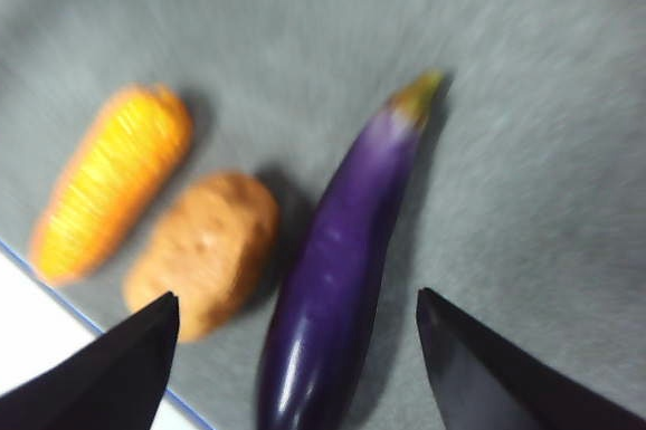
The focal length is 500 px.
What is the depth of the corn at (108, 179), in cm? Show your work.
Real size ≈ 13.6 cm
Edge pixels: (38, 273), (173, 93)
Size in the image = √((173 - 38)² + (273 - 93)²) = 225 px
Distance = focal length · real size / size in the image = 500 · 13.6 / 225 = 30.2 cm
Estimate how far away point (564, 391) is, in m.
0.08
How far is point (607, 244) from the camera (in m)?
0.22
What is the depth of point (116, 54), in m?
0.35
